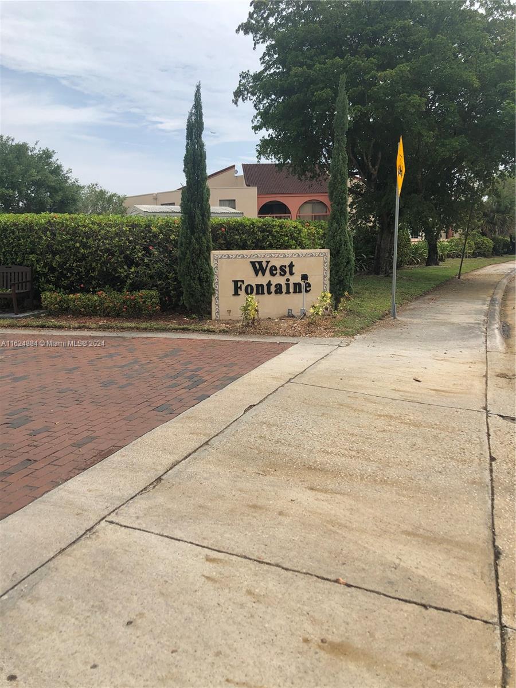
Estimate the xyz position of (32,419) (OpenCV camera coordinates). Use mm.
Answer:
(-2118, 708, 4801)

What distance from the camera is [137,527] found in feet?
9.92

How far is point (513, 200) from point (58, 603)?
1875 inches

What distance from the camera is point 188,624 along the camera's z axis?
227 centimetres

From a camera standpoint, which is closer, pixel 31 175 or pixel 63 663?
pixel 63 663

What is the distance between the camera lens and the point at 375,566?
8.77ft

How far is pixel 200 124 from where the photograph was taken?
10.0 meters

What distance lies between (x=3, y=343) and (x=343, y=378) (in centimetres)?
596

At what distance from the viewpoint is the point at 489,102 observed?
17.3 m

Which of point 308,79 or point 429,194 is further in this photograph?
point 429,194

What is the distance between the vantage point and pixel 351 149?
19656mm

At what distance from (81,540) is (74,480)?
2.53 ft

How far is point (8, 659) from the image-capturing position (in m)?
2.10

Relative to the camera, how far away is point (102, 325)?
1000cm

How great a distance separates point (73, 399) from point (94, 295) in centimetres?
596

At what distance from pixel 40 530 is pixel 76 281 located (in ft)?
30.2

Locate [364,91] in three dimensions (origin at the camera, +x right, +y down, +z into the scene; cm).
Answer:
(346, -817, 1653)

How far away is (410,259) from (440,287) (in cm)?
1125

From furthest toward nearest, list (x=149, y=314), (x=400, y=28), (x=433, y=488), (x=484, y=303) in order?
(x=400, y=28)
(x=484, y=303)
(x=149, y=314)
(x=433, y=488)

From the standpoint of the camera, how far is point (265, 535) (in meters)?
2.94

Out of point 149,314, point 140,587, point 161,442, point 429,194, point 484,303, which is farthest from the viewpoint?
point 429,194

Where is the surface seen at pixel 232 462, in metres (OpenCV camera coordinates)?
(-0.19, 0.90, 3.89)

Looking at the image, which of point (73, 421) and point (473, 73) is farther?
point (473, 73)
